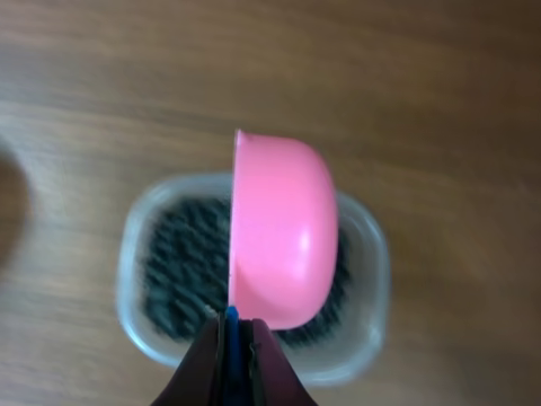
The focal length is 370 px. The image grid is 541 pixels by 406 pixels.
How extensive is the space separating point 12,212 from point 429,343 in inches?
13.82

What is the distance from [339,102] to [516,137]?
0.156 meters

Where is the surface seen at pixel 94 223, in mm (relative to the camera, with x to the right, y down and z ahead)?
(-143, 17, 284)

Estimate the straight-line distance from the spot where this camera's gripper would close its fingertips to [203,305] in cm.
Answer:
13.8

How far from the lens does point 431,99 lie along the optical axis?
12.95 inches

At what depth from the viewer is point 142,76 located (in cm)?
30.5

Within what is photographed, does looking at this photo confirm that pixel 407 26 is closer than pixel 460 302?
No

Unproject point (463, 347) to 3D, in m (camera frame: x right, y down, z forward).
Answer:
(0.152, 0.115, 0.302)

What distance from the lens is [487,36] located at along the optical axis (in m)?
0.343

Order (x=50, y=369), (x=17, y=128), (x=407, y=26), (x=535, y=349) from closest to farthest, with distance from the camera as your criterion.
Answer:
(x=50, y=369) < (x=17, y=128) < (x=535, y=349) < (x=407, y=26)

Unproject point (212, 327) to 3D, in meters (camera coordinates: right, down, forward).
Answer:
(-0.014, 0.029, 0.084)

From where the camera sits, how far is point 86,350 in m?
0.271

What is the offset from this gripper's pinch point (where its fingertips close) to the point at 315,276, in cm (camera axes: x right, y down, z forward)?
(2.3, -1.1, 2.3)

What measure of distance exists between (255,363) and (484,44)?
1.232 feet

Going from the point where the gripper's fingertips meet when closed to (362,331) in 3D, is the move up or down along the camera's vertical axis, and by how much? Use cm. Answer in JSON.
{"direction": "down", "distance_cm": 4.4}

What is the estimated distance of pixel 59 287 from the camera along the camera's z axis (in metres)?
0.275

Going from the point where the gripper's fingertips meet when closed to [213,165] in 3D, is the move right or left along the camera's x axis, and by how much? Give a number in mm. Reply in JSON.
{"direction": "left", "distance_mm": 39}

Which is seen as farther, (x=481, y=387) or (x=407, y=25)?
(x=407, y=25)

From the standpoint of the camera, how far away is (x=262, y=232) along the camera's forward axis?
0.375 ft

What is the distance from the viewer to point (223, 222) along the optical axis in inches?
9.41

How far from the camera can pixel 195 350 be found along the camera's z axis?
0.239ft

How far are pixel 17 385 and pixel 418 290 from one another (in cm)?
32.3

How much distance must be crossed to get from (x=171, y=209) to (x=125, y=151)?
0.328ft

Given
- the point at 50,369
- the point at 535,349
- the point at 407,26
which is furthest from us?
the point at 407,26

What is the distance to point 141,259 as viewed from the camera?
218 millimetres

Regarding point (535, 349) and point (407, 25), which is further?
point (407, 25)

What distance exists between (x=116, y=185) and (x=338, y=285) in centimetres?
19.0
